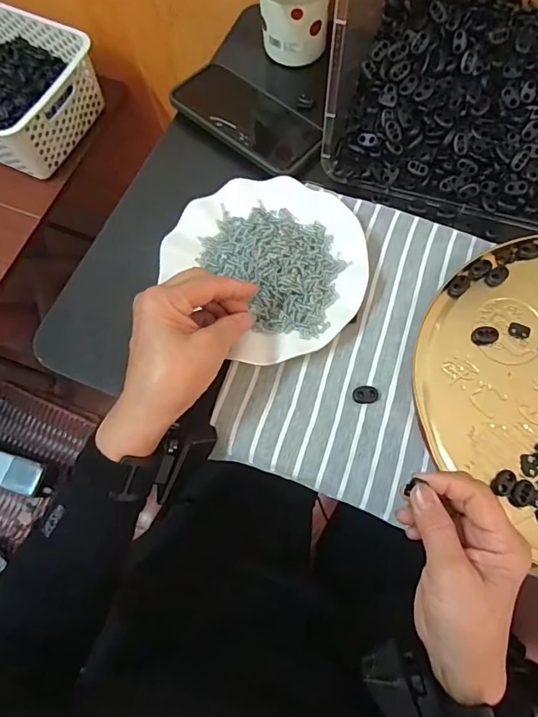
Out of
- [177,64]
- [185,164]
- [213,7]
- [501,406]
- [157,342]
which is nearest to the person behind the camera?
[157,342]

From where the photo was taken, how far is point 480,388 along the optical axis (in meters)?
0.40

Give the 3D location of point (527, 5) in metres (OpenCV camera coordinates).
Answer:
(0.237, -0.321, 0.406)

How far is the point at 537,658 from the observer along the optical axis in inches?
39.55

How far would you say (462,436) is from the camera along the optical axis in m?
0.39

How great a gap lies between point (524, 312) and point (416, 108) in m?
0.22

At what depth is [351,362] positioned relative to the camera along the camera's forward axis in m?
0.42

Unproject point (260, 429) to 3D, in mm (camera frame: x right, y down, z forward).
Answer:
(-4, 59, 404)

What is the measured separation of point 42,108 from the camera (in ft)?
2.25

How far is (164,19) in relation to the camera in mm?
669

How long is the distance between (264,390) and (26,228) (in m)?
0.53

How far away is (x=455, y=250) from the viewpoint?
44.2 centimetres

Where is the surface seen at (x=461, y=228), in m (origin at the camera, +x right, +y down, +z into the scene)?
(0.191, -0.127, 0.448)

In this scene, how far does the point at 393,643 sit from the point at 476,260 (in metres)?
0.33

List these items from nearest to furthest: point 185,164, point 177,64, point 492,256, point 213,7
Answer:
point 492,256 → point 185,164 → point 213,7 → point 177,64

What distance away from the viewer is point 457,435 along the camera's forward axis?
38.7 cm

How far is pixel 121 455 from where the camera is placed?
335mm

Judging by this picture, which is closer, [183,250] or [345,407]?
[345,407]

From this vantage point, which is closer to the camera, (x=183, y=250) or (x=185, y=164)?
(x=183, y=250)

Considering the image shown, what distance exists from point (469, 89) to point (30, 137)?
58.4 cm

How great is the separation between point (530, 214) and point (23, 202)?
70.5 cm

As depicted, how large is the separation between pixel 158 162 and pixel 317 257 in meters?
0.20

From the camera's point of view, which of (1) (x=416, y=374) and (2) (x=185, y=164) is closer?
(1) (x=416, y=374)
